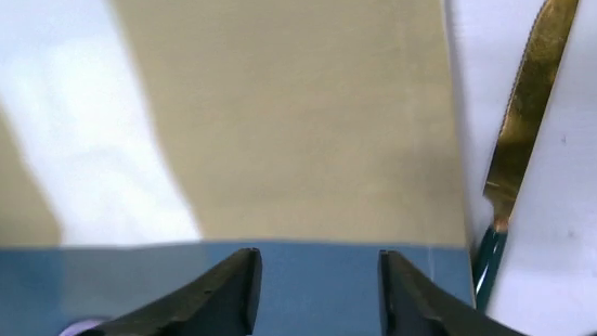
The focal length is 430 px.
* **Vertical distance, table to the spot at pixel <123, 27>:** 0 centimeters
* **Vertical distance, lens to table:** 20 centimeters
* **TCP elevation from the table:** 8 centimeters
